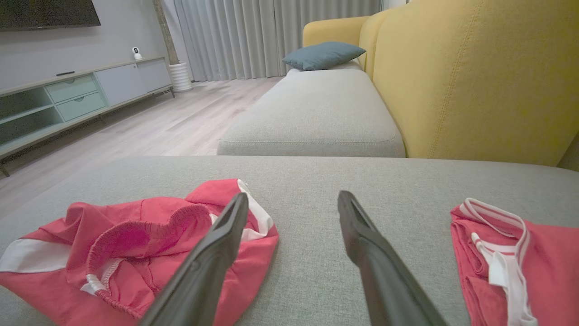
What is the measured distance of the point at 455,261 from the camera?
0.22 metres

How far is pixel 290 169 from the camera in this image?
0.41 meters

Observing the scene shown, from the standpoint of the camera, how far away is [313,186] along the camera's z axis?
35.0 centimetres

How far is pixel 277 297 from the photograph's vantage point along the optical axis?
0.699 feet

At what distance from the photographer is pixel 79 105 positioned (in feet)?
6.06

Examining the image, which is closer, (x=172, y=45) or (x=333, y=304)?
(x=333, y=304)

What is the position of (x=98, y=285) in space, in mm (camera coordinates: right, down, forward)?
(-177, 96, 199)

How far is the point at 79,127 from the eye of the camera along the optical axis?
218.8cm

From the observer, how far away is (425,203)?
0.978 ft

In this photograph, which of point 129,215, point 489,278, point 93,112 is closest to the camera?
point 489,278

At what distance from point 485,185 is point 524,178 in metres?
0.08

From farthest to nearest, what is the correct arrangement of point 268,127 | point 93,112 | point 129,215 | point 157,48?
point 157,48 > point 93,112 > point 268,127 > point 129,215

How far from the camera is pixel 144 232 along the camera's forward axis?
233 millimetres

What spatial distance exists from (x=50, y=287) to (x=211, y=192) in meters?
0.18

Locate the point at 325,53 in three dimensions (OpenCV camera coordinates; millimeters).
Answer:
(247, -896, 1545)

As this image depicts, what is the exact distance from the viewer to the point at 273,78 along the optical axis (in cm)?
347.0

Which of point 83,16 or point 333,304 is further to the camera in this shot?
point 83,16

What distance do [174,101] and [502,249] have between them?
319.2 cm

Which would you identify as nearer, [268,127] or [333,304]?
[333,304]

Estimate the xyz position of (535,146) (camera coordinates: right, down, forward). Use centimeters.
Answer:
(52.4, -7.4, 44.9)

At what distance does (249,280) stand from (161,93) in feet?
11.92

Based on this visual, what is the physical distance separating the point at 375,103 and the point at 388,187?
570mm

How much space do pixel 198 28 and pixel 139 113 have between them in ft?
6.45
